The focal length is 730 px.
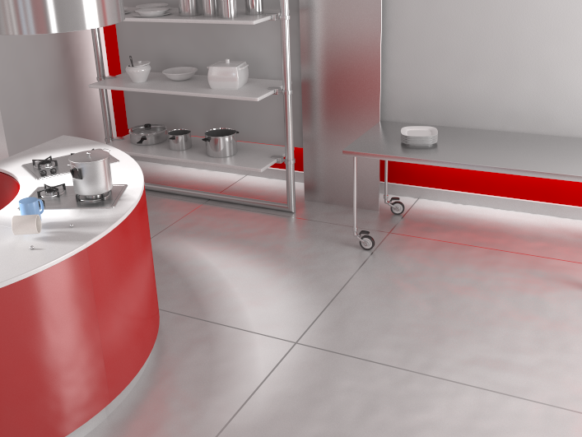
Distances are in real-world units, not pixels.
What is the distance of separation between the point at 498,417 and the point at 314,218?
7.78 ft

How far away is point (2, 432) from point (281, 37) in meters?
3.15

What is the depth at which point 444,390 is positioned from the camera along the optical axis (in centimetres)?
342

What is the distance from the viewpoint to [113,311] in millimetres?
3162

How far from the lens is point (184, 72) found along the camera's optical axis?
562 centimetres

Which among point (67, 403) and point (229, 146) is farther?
point (229, 146)

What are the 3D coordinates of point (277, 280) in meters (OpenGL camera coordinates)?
(-0.08, -0.38, -4.46)

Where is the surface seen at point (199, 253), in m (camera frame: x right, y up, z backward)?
(-0.61, -0.23, -4.84)

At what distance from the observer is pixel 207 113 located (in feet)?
19.1

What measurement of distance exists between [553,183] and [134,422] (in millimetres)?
3360

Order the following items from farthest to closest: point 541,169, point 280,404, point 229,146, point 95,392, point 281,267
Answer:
1. point 229,146
2. point 281,267
3. point 541,169
4. point 280,404
5. point 95,392

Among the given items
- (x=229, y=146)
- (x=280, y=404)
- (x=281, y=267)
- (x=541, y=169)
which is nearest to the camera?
(x=280, y=404)

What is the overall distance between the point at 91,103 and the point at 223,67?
5.85 feet

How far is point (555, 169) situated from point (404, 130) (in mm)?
979

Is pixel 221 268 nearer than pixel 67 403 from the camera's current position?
No

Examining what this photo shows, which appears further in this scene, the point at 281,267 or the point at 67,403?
the point at 281,267

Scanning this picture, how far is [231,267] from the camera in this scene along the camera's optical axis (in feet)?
15.2

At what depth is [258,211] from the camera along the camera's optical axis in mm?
5471

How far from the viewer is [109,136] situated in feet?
19.5

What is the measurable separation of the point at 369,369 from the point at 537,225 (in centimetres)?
212

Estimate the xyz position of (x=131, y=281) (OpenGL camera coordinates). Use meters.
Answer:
(-0.73, -0.29, -3.30)

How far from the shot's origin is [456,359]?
3.65 meters

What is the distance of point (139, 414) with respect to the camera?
330 centimetres
